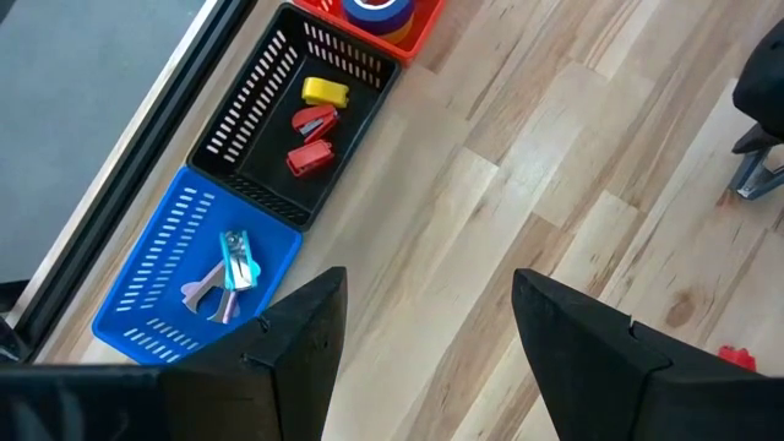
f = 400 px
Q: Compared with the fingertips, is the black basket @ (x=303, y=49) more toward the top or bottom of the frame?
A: top
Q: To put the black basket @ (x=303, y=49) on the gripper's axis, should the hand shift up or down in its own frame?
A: up
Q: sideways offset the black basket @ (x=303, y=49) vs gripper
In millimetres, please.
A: left 95mm
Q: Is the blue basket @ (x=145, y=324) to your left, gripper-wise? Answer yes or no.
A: yes
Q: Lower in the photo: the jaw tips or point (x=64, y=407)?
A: point (x=64, y=407)
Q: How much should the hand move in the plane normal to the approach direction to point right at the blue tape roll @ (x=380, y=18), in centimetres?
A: left 2.3cm and up 10.3cm
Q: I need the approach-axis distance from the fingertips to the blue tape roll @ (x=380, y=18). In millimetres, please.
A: 257mm
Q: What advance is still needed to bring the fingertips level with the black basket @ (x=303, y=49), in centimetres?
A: 29.6cm
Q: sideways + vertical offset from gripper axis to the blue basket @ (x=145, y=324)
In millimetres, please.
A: left 228mm and down 142mm
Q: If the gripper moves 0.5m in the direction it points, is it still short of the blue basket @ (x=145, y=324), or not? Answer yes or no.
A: no
